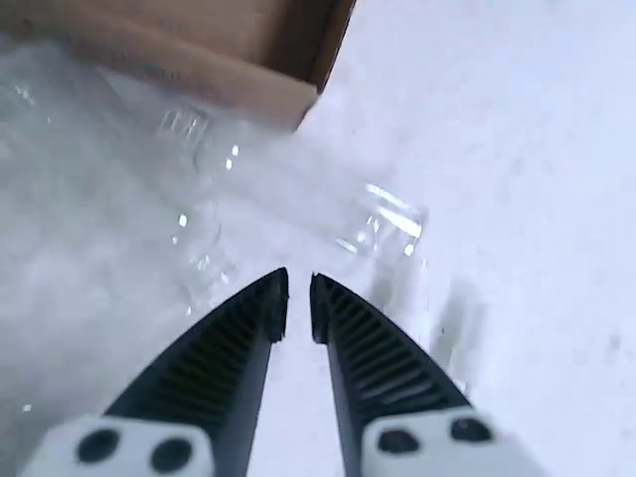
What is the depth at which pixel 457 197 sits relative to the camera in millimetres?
235

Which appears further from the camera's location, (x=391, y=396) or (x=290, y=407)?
(x=290, y=407)

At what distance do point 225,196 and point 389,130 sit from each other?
8.9cm

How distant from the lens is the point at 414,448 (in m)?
0.075

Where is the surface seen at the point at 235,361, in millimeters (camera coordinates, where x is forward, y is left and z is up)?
(98, 20, -27)

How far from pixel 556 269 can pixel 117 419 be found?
233mm

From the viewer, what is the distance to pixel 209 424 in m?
0.081

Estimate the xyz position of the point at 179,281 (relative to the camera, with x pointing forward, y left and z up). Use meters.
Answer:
(0.205, 0.068, -0.020)

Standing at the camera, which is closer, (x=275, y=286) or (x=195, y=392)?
(x=195, y=392)

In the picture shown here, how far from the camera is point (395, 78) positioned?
0.231 meters

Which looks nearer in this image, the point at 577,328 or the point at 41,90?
the point at 41,90

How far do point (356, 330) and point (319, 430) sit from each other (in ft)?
0.429

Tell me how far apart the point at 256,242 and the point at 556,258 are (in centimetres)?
16.2

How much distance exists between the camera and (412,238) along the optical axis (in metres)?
0.229

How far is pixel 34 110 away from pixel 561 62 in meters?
0.270

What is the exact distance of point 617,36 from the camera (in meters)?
0.262

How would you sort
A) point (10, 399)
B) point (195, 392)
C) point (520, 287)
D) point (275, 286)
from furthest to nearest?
point (520, 287) → point (10, 399) → point (275, 286) → point (195, 392)

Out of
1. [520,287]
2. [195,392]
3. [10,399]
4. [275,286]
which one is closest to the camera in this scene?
[195,392]

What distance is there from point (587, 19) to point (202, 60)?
0.742 feet

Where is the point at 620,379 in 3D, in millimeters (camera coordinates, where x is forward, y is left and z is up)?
(251, -164, -79)

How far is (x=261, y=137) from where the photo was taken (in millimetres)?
215

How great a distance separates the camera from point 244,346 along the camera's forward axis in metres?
0.103

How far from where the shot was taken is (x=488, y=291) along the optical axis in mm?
236
